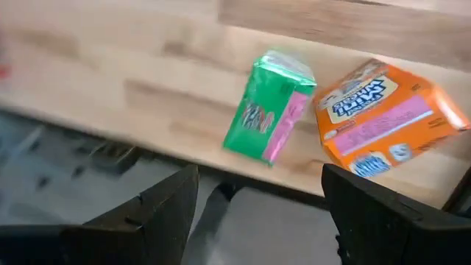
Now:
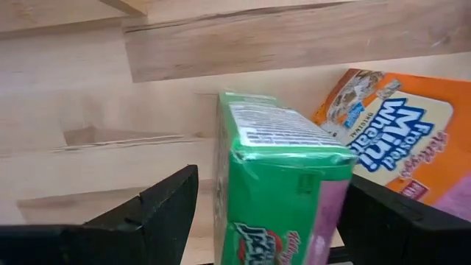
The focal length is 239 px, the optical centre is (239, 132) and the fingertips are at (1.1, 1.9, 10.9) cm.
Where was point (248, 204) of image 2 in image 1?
[253, 90]
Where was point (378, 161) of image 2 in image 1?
[345, 111]
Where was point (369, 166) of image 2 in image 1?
[339, 113]
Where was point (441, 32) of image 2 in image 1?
[464, 50]
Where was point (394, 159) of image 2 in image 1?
[353, 111]
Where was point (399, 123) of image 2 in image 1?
[370, 93]
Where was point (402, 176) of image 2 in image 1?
[350, 118]
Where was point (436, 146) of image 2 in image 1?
[375, 106]
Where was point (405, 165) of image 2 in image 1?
[356, 113]
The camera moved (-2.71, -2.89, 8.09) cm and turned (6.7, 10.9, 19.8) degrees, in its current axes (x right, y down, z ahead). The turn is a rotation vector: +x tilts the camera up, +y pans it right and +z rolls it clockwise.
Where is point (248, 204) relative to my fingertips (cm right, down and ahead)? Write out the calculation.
Same point in image 1: (253, 90)
Lens distortion: small
Corrected for the turn = (253, 90) rotated by (-6.7, -10.9, -19.8) degrees = (198, 123)
Disparity in y = 123 − 204 = -81 px
Pixels from centre = 123 − 132 = -9 px
Depth = (focal length × move down − pixels from centre × move ahead) / disparity = (239 × (-2.89) − (-9) × 8.09) / (-81) = (-690.71 − (-72.81)) / (-81) = -617.9 / (-81) = 7.6 cm
Right of the camera = (x − centre x) × depth / focal length = (248 − 239) × 7.6 / 239 = 0.3 cm
Down from the camera = (y − centre y) × depth / focal length = (204 − 132) × 7.6 / 239 = 2.3 cm
From the fingertips = (right, down, depth) − fingertips = (0.3, 2.3, 7.6) − (1.1, 1.9, 10.9) = (-0.8, 0.4, -3.3) cm
Is that point where the fingertips would close? maybe
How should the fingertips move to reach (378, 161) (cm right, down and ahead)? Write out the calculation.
Same point in image 1: (345, 111)
Lens distortion: small
Corrected for the turn = (345, 111) rotated by (-6.7, -10.9, -19.8) degrees = (287, 114)
Disparity in x = 287 − 378 = -91 px
Pixels from centre = 287 − 239 = 48 px
Depth = (focal length × move right − pixels from centre × move ahead) / disparity = (239 × (-2.71) − 48 × 8.09) / (-91) = (-647.69 − 388.32) / (-91) = -1036.01 / (-91) = 11.4 cm
Right of the camera = (x − centre x) × depth / focal length = (378 − 239) × 11.4 / 239 = 6.6 cm
Down from the camera = (y − centre y) × depth / focal length = (161 − 132) × 11.4 / 239 = 1.4 cm
From the fingertips = (right, down, depth) − fingertips = (6.6, 1.4, 11.4) − (1.1, 1.9, 10.9) = (5.5, -0.5, 0.5) cm
Is that point where the fingertips would close? no
